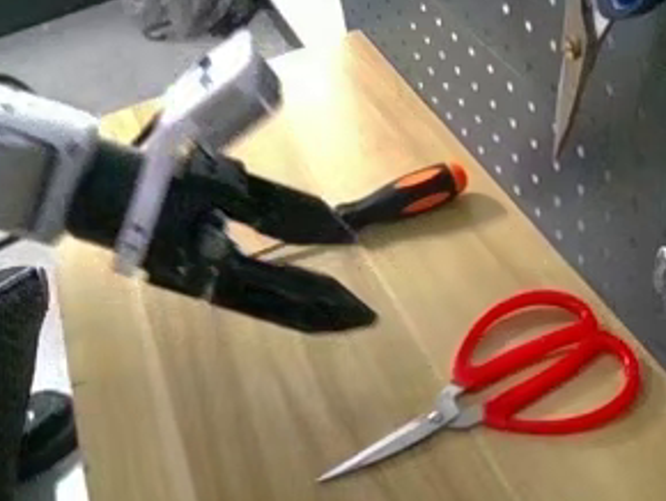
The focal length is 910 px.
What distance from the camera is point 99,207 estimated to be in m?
0.370

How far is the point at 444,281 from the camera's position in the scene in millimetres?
527

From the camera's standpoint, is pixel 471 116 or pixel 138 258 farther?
pixel 471 116

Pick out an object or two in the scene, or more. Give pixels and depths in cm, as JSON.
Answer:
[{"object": "screwdriver", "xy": [389, 198], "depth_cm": 57.1}]

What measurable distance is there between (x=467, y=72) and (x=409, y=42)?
0.101 metres

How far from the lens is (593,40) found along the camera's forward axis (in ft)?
1.117

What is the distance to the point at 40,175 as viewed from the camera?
35.4 centimetres

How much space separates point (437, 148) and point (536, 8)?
0.598 feet

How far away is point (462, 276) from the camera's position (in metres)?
0.527

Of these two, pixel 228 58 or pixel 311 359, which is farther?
pixel 311 359

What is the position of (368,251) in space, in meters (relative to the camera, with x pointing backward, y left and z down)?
(-0.556, -0.021, 0.000)

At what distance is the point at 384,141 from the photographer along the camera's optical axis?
645 mm

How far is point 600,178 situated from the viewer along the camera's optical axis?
1.555ft

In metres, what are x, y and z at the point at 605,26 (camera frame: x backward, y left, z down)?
(-0.331, -0.097, -0.081)

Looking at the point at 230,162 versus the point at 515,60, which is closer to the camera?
the point at 230,162

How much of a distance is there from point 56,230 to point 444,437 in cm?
20.8

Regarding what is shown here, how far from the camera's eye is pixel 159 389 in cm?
49.8

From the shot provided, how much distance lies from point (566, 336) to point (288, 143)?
0.272m
